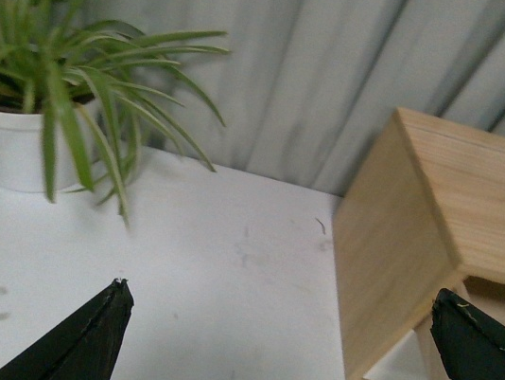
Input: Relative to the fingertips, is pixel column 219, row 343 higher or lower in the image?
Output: lower
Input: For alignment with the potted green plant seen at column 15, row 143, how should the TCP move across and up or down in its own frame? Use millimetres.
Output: 270 millimetres to the left; 85 millimetres down
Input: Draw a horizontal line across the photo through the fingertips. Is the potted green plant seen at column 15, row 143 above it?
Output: yes
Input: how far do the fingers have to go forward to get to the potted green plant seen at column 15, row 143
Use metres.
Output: 0.333 metres
